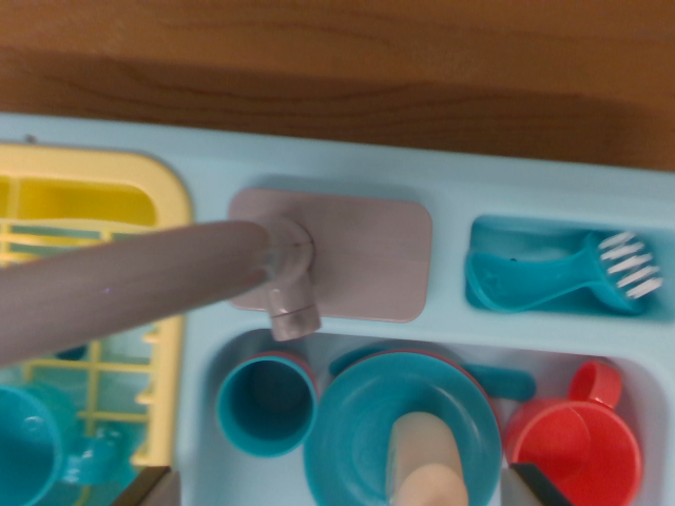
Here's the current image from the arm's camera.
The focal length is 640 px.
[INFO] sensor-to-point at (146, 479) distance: 5.3 inches
